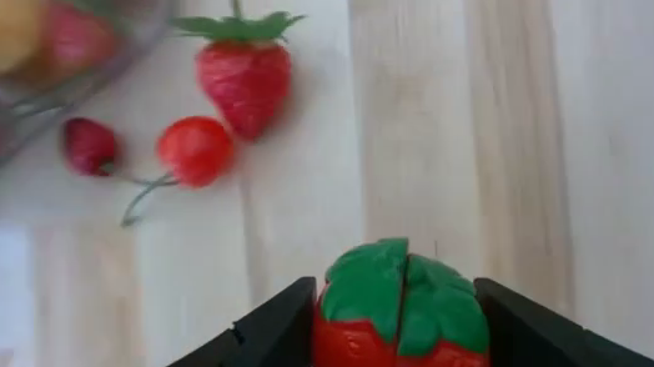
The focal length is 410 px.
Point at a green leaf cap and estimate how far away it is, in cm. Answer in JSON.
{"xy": [402, 340], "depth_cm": 8.1}
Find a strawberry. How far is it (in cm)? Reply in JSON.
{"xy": [244, 74], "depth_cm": 12.9}
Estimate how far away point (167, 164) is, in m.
0.137
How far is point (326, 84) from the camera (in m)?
0.152
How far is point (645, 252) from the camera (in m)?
0.149
